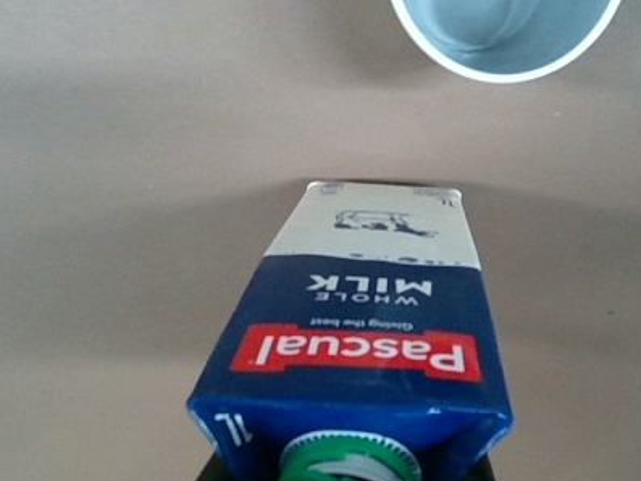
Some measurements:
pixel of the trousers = Not in frame
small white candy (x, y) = Not in this picture
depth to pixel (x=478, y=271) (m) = 0.198
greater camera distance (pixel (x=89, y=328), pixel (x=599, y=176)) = pixel (x=89, y=328)
